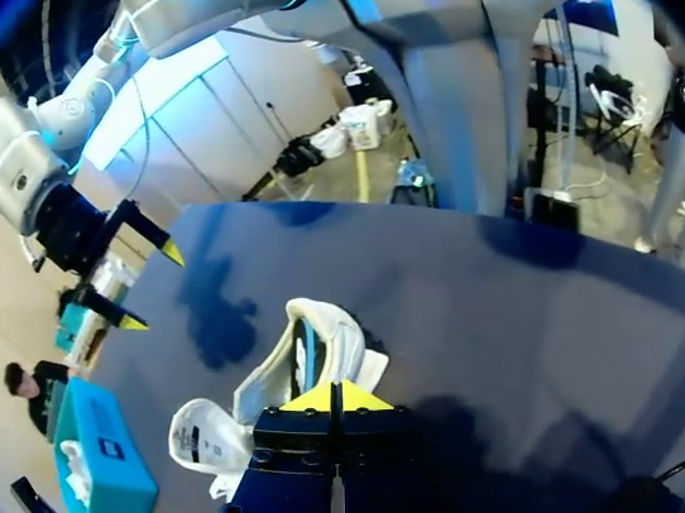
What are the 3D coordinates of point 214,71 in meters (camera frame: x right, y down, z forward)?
(-1.041, -1.570, 1.639)

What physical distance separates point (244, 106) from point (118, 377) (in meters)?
2.240

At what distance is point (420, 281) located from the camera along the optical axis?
0.330 meters

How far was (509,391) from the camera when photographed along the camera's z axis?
207mm

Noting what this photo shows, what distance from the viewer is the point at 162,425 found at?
0.334 metres

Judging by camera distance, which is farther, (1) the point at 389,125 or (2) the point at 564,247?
(1) the point at 389,125

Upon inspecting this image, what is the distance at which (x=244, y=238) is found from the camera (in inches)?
22.00

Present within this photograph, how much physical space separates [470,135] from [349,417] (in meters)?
0.621

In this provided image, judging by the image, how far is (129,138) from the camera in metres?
1.094

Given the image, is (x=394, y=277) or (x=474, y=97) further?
(x=474, y=97)

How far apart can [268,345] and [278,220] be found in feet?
0.902

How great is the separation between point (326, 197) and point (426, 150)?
127.6 cm

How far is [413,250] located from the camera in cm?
36.2

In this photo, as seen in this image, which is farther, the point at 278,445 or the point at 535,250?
the point at 535,250

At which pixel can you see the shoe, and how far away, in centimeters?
[302,355], 23.3 centimeters

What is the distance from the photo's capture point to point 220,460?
6.09 inches

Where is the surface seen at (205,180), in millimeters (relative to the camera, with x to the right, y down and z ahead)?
(-1122, -653, 1943)

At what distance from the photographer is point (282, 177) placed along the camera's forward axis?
242.6 cm
